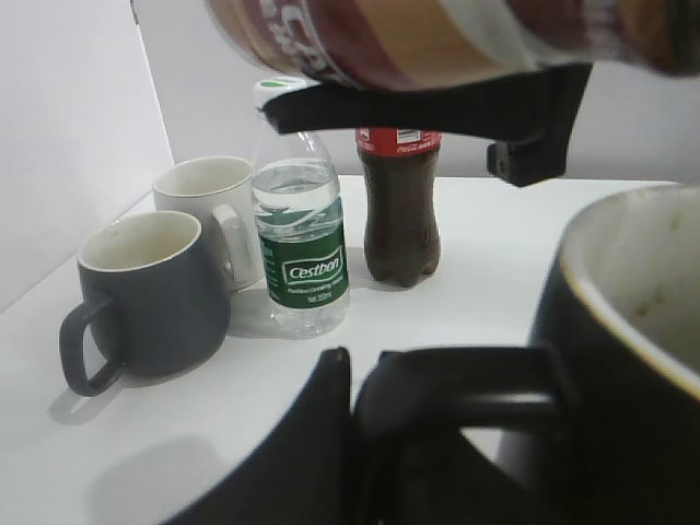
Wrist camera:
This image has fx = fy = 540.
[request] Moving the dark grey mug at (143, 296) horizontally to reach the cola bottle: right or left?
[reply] Right
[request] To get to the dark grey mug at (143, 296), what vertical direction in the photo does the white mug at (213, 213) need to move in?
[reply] Down
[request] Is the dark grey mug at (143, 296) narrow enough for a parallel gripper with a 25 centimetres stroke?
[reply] Yes
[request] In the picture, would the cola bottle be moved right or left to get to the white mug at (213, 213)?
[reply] Left
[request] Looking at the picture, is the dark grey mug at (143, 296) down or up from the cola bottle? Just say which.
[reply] Down
